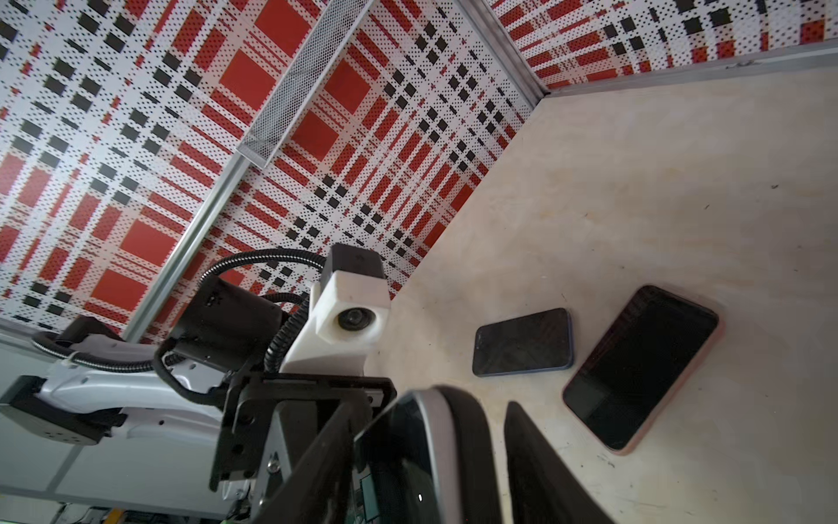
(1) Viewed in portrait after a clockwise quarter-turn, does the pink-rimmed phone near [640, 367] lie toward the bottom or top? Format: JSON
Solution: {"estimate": "bottom"}
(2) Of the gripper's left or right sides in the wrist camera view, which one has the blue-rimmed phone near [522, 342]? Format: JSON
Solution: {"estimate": "right"}
